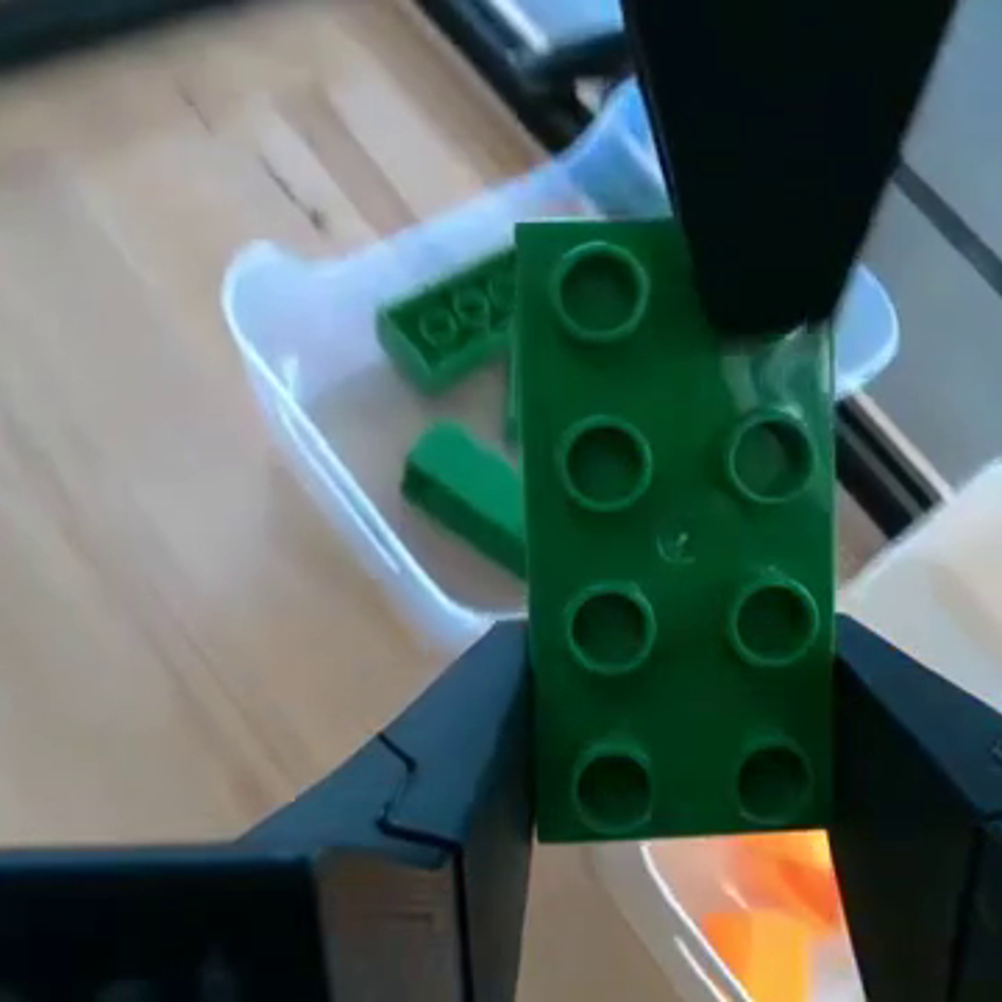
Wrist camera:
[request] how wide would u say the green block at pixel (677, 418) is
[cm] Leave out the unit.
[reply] 3
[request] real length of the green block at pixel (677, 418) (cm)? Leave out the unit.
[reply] 6
